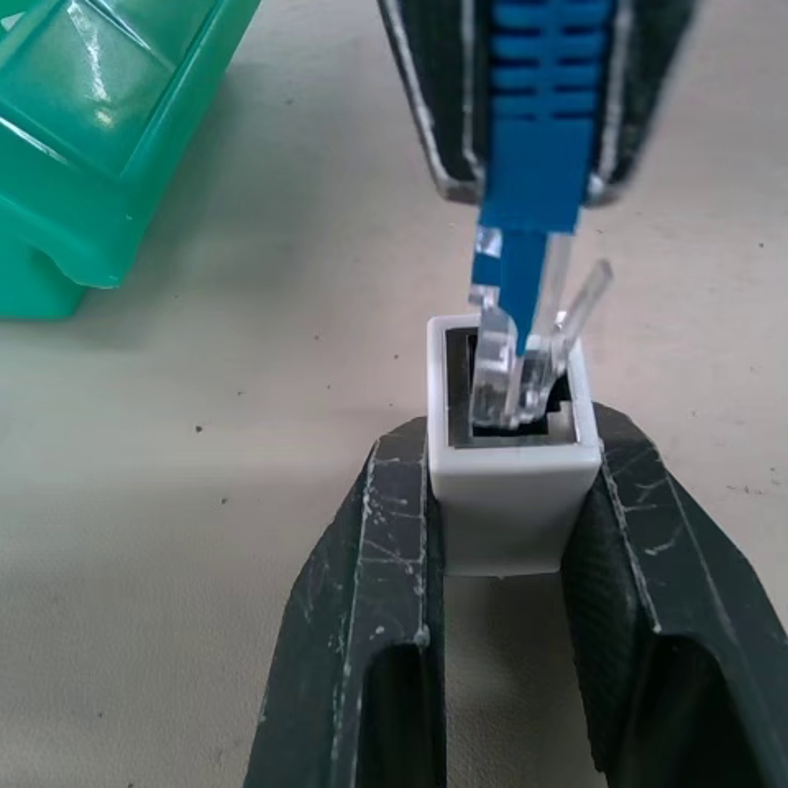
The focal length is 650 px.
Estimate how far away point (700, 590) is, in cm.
6.1
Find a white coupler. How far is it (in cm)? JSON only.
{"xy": [511, 475], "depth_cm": 7.0}
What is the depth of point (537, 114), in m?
0.050
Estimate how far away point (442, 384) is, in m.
0.076
